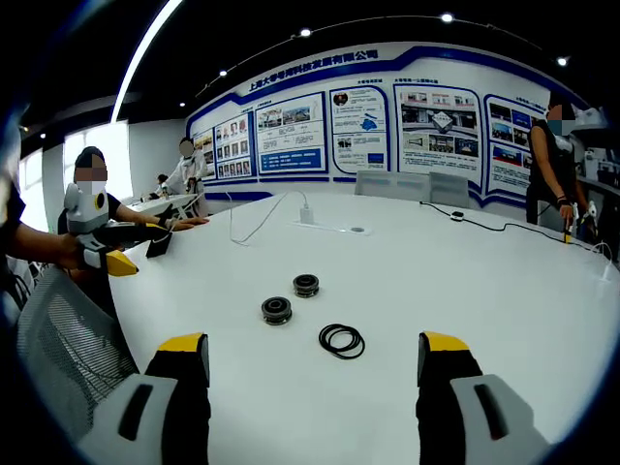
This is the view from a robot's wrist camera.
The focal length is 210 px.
nearest pick (pixel column 187, row 272, pixel column 152, row 187):
pixel column 187, row 272
pixel column 381, row 371 depth from viewpoint (m):
0.2
direct distance pixel column 294, row 249–pixel column 238, row 192 (m):
3.1
viewer distance to pixel column 296, row 169 (m):
2.5
depth to pixel column 238, row 192 (m):
3.2
nearer item, pixel column 323, row 160 vs pixel column 294, row 249:
pixel column 294, row 249
